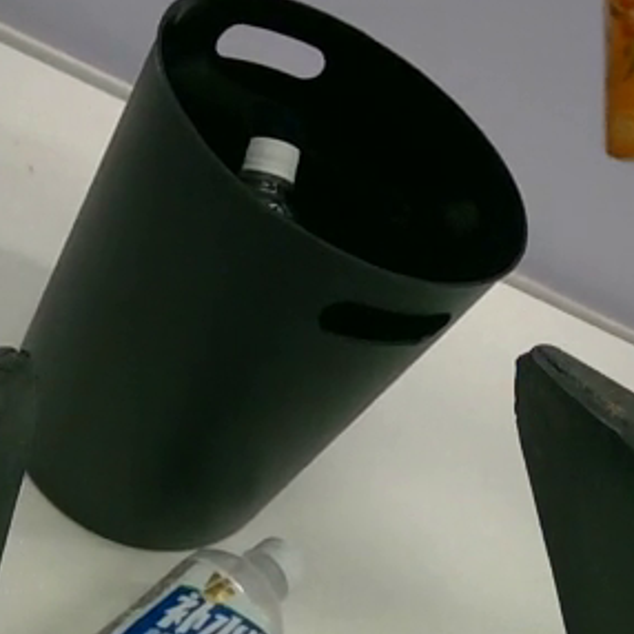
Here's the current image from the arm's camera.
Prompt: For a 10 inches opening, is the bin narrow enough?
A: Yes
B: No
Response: A

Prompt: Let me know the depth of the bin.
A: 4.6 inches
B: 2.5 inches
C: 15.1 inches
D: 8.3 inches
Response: C

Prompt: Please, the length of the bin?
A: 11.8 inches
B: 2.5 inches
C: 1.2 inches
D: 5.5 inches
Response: A

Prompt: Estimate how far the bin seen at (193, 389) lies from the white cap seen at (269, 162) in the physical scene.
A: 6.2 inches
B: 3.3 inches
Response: A

